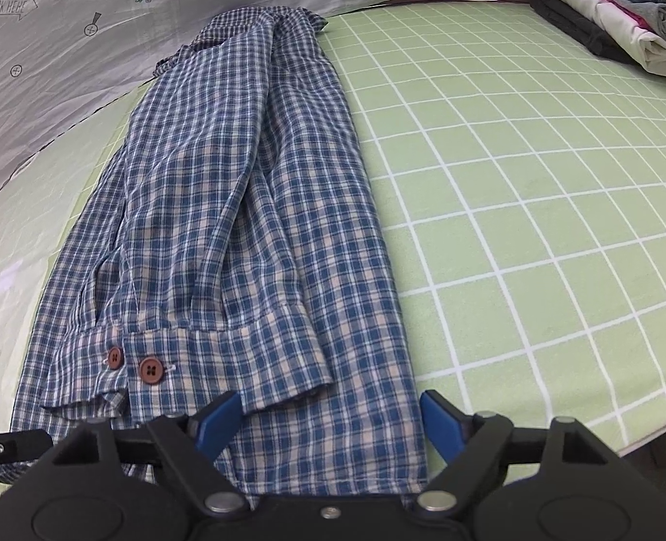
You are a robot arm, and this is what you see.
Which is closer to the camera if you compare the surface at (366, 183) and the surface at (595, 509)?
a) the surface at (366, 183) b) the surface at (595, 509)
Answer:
b
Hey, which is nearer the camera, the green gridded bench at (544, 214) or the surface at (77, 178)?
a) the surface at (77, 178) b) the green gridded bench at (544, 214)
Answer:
b
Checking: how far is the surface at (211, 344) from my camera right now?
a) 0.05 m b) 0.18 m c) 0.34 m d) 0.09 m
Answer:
b
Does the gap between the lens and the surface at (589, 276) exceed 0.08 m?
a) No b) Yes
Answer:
b
